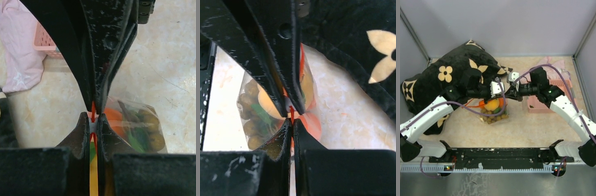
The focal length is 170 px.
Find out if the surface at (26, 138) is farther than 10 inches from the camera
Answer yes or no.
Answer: Yes
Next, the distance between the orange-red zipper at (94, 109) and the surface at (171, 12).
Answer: Somewhere around 15.7 inches.
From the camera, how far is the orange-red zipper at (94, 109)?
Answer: Somewhere near 5.6 inches.
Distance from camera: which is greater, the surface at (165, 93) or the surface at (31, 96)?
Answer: My answer is the surface at (31, 96).
